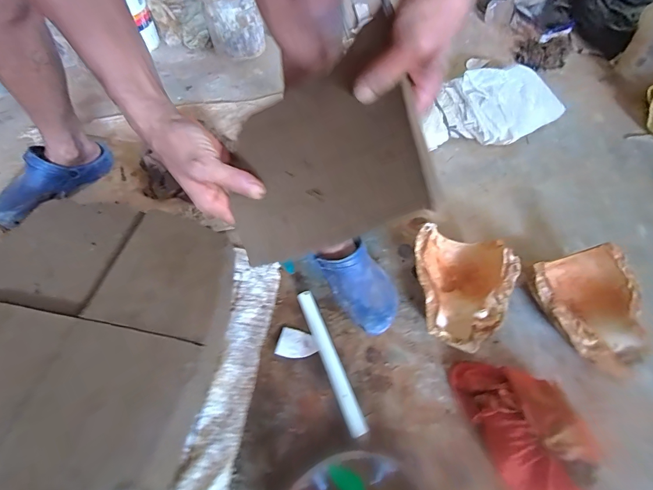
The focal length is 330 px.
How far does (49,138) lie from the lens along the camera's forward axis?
676mm

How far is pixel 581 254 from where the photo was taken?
67.4cm

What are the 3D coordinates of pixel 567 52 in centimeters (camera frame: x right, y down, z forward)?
(84.1, -67.4, 115.4)

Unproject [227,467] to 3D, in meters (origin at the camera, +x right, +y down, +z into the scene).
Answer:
(-0.156, 0.349, 0.519)

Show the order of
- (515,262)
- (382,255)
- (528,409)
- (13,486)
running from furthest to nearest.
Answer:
1. (382,255)
2. (515,262)
3. (528,409)
4. (13,486)

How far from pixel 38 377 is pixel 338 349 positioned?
0.437 metres

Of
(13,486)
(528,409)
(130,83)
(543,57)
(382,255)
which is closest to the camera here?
(130,83)

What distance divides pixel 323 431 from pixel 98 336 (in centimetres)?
37.6

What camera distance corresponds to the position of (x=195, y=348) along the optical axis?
472 millimetres

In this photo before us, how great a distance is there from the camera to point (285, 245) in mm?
338

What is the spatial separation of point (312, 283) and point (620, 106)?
1144 mm

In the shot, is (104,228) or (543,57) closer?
(104,228)

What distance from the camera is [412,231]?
77.4 cm

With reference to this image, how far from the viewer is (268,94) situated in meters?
0.966

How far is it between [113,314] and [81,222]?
19.2 centimetres

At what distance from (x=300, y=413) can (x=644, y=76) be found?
1.352 m

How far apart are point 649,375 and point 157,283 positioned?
88.4 centimetres

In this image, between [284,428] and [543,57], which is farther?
[543,57]

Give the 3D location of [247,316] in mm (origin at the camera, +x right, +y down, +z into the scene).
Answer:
(-156, 141, 649)

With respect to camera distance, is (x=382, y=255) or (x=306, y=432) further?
(x=382, y=255)

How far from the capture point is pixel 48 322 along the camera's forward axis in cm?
45.6

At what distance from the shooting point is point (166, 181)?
0.758 m

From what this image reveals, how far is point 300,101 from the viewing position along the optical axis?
0.356 meters
